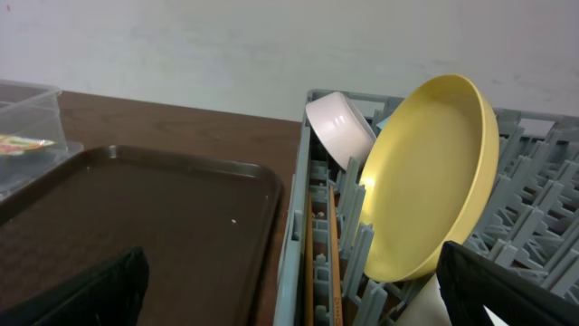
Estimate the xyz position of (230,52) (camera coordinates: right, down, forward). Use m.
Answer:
(-0.108, -0.210, 0.562)

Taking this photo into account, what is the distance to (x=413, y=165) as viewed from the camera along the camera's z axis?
0.946ft

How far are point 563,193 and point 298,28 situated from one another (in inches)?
19.34

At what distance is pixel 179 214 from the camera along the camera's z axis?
1.135 feet

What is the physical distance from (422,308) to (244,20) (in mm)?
516

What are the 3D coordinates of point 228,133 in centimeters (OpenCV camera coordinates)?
(-10.7, -5.2, 53.8)

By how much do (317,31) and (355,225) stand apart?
377 mm

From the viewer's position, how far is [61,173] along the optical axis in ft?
1.257

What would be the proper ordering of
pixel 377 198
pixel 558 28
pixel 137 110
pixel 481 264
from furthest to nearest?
pixel 137 110 > pixel 558 28 > pixel 377 198 > pixel 481 264

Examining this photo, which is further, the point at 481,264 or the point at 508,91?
the point at 508,91

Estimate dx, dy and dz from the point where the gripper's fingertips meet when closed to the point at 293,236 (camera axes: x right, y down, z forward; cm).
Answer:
(0.5, 1.7, 11.0)

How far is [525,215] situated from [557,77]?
38.1 cm

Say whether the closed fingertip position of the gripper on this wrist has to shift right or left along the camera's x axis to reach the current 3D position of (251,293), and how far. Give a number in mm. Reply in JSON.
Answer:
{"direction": "left", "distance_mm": 31}

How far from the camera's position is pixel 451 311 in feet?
0.287

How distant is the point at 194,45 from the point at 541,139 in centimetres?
64.7

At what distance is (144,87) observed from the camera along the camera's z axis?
628 mm

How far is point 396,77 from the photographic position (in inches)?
21.04

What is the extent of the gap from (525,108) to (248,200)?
0.522 meters

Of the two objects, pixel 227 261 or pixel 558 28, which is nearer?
pixel 227 261

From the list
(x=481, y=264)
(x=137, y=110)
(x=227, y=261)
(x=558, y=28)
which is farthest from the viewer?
(x=137, y=110)

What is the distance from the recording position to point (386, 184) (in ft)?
1.058

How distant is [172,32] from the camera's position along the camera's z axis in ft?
1.843

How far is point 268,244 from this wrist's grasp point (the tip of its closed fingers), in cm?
23.0

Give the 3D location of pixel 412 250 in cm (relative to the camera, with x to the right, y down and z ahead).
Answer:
(10.4, 7.3, 24.1)

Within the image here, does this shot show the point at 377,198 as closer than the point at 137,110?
Yes

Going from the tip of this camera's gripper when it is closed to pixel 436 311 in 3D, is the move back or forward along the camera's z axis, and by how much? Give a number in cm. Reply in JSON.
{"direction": "forward", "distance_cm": 8.3}

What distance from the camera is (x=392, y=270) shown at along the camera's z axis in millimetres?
246
